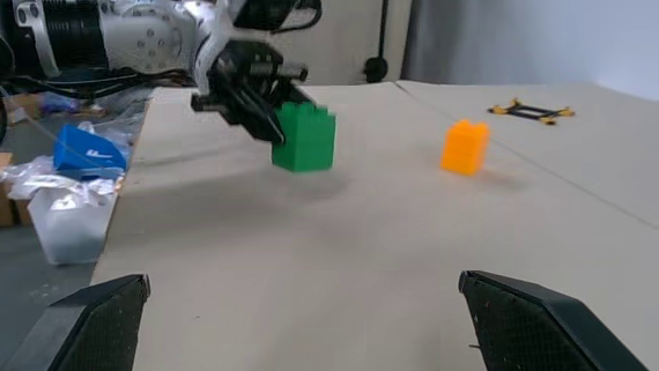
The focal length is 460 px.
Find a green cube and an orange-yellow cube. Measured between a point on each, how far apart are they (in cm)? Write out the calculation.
Green cube: pixel (309, 125), depth ~ 35.7 cm
Orange-yellow cube: pixel (466, 147), depth ~ 41.5 cm
Difference in the image plane ~ 14.6 cm
Depth difference = 41.5 - 35.7 = 5.8 cm
Total distance = sqrt(difference in the image plane**2 + depth difference**2) = sqrt(14.6**2 + 5.8**2) = 15.7 cm
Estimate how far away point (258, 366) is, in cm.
21.5
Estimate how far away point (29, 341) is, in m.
0.068
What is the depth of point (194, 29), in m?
0.371
